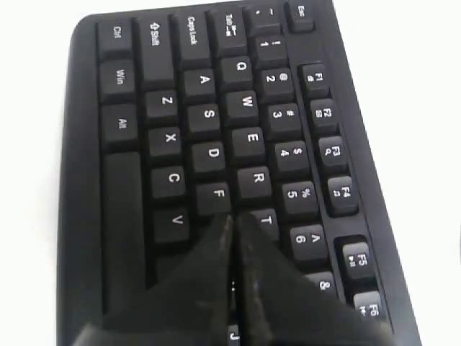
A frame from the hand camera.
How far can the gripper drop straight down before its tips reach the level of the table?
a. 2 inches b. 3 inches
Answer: a
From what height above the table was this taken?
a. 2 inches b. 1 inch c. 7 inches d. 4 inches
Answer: c
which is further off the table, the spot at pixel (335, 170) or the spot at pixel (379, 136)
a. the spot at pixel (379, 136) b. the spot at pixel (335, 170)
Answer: b
